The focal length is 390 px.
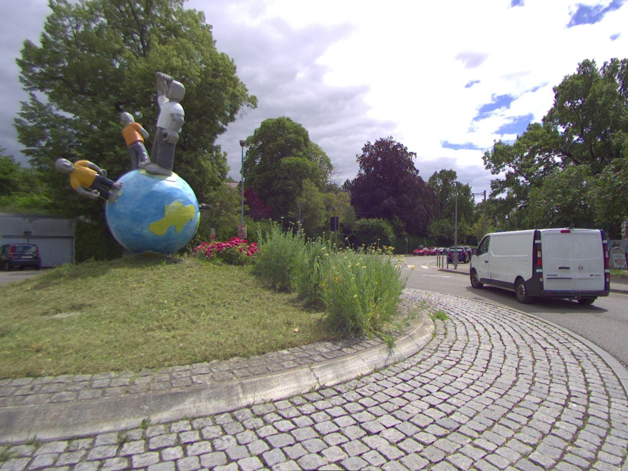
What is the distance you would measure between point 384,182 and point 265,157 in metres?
32.5

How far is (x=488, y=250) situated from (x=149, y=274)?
9944 millimetres

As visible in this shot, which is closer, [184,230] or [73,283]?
[73,283]

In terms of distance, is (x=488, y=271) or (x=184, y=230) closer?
(x=184, y=230)

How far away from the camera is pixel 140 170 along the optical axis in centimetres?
794

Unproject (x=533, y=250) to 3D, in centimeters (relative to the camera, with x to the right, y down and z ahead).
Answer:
(545, 35, 932)

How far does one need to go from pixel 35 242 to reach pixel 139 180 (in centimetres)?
1994

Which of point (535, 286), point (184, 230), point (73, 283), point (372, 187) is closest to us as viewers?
point (73, 283)

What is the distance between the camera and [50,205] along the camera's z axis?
29744 mm

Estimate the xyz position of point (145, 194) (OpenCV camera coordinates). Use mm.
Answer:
(-3259, -753, 7670)

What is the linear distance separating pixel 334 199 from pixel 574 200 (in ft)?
81.5

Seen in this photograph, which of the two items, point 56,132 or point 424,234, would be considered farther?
point 424,234

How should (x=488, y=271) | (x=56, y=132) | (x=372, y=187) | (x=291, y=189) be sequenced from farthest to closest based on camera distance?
(x=372, y=187) → (x=291, y=189) → (x=56, y=132) → (x=488, y=271)

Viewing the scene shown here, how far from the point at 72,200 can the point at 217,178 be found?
10.3m

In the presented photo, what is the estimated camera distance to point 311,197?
36.0 m

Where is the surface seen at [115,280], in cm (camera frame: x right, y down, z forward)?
(-329, 71, 658)

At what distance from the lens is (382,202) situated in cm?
6674

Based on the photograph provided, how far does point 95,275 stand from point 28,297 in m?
1.03

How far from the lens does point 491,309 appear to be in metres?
8.53

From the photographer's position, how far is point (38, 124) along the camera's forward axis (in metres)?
24.5

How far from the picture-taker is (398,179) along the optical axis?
232 ft

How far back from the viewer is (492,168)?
3767 centimetres

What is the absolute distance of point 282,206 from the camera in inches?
2005
